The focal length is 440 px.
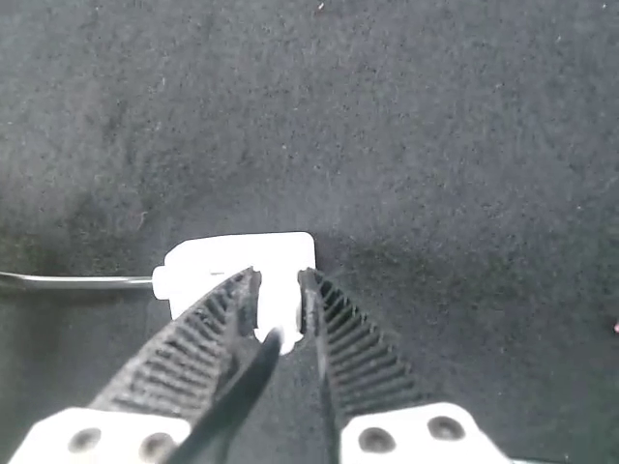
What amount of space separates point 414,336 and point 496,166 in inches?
2.53

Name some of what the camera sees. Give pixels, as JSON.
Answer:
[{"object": "small white two-prong plug", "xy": [243, 266]}]

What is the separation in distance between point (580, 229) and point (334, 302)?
0.090 metres

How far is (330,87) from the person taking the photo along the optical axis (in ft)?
0.496

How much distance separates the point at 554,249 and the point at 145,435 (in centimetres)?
13.4

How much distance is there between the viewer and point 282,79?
0.502ft

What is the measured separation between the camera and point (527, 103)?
14.4 centimetres

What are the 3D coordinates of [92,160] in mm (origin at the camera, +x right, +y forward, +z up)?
(-78, 164, 24)

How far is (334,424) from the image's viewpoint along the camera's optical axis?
0.080 m

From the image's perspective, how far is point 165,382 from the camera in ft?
0.280

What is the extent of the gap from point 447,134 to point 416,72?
2.3cm

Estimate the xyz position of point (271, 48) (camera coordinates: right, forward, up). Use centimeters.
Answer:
(-1.1, 15.3, 6.1)

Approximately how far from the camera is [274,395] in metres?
0.162

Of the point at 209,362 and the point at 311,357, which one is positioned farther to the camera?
the point at 311,357

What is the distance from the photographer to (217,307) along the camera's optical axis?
0.357 ft

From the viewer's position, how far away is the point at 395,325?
6.09 inches

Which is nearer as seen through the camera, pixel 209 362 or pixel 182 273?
pixel 209 362
